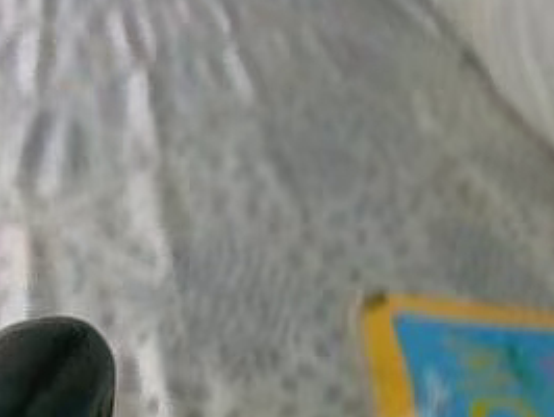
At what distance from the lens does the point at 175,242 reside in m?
0.422

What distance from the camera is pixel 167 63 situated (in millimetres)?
616

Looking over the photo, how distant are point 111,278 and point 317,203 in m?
0.133

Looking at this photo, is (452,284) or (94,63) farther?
(94,63)

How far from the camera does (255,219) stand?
0.450 metres

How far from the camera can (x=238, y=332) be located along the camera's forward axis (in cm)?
36.8

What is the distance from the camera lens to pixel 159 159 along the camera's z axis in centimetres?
49.4

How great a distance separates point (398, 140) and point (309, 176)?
0.298 feet

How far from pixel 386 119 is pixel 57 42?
23.5cm

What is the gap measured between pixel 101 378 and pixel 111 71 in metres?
0.514

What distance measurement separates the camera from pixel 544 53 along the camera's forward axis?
57.0cm

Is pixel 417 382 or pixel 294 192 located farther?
pixel 294 192

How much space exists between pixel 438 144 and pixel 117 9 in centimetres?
28.4

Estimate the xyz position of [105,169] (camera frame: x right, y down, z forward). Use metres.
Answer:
(-0.093, -0.020, 0.477)

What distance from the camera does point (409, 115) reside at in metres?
0.599

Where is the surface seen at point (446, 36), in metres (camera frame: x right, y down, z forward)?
(0.148, -0.147, 0.748)

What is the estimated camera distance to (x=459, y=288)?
1.380ft

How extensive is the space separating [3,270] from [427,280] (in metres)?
0.202

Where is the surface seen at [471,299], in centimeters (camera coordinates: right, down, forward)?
(9.7, 4.5, 41.5)

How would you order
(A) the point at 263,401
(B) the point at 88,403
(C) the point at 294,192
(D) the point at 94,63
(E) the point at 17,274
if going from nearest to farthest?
(B) the point at 88,403 < (A) the point at 263,401 < (E) the point at 17,274 < (C) the point at 294,192 < (D) the point at 94,63

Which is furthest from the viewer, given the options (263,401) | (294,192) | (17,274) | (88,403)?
(294,192)

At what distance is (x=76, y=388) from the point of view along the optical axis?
3.46 inches

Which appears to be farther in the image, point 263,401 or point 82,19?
point 82,19
